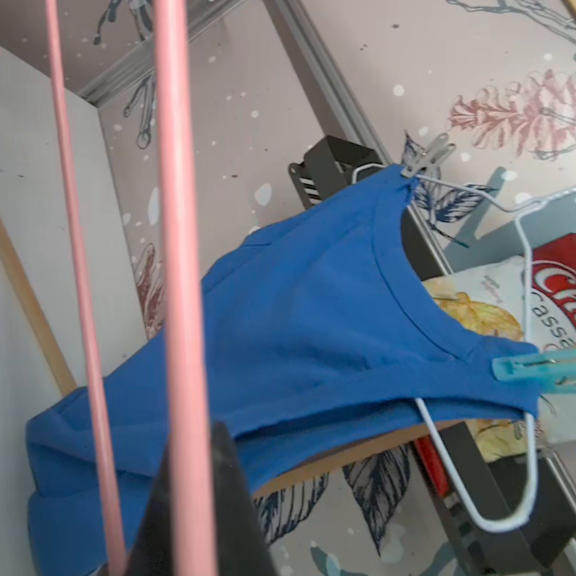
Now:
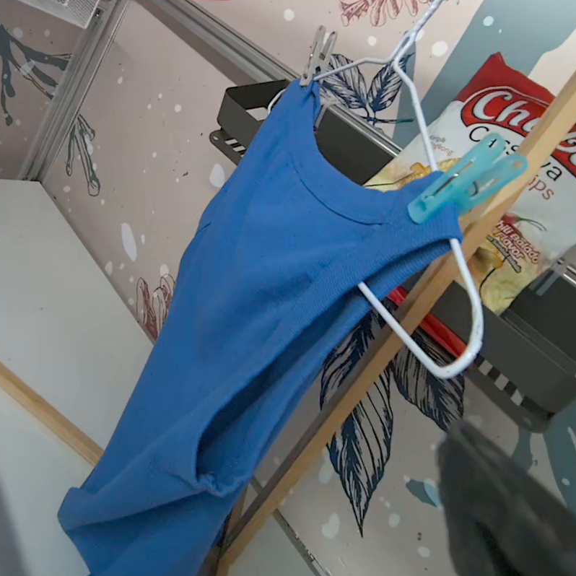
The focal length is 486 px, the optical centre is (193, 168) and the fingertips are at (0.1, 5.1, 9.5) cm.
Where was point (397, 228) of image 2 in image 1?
[473, 371]
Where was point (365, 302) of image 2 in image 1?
[416, 417]
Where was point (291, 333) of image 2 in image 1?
[331, 403]
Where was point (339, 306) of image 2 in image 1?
[385, 404]
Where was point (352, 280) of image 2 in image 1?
[413, 392]
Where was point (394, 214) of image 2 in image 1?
[473, 356]
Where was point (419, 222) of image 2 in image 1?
[500, 380]
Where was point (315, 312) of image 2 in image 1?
[363, 398]
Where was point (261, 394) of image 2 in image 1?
[277, 435]
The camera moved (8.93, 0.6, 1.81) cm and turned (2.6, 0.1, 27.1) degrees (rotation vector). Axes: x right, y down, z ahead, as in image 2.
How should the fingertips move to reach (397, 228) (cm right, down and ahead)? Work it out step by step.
In image 1: (473, 371)
Lens distortion: small
Corrected for the turn = (473, 371) rotated by (-2.6, -0.1, -27.1) degrees = (543, 243)
Shift in x = 543 - 397 = 146 px
Pixels from centre = 543 - 193 = 350 px
Depth = (focal length * move right - pixels from centre * move ahead) / shift = (486 * 8.93 - 350 * 1.81) / 146 = (4339.98 - 633.5) / 146 = 3706.48 / 146 = 25.4 cm
Right of the camera ≈ 10.7 cm
Down from the camera ≈ 2.9 cm
Offset = (right, down, depth) - fingertips = (10.7, 2.9, 25.4) - (0.1, 5.1, 9.5) = (10.6, -2.2, 15.9) cm
If I closed now, would that point be between the fingertips? no
